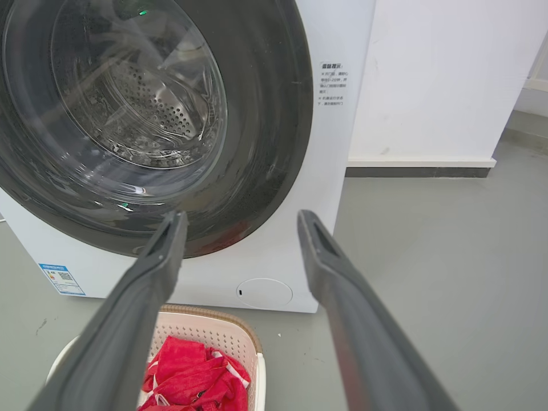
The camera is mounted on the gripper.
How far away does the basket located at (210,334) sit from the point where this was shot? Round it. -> 20 inches
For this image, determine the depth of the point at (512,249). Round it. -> 32 inches
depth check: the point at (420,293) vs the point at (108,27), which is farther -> the point at (420,293)
